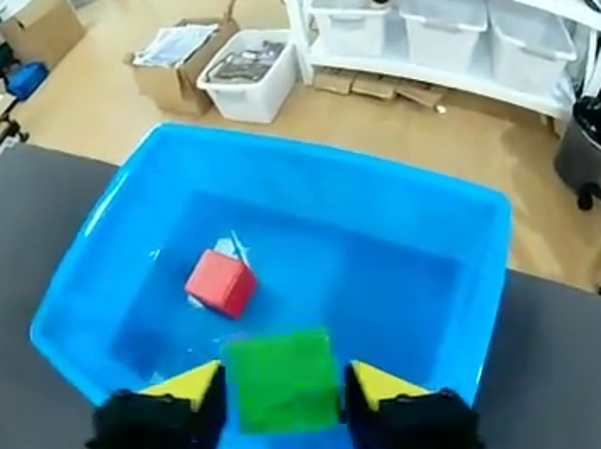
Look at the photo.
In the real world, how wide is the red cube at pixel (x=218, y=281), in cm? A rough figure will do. 4 cm
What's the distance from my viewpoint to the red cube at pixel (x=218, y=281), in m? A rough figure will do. 0.20 m
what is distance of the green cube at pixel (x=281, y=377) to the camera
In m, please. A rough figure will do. 0.10 m
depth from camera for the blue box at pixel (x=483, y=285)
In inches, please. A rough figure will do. 5 in
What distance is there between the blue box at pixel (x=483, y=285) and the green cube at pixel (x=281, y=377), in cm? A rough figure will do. 9 cm
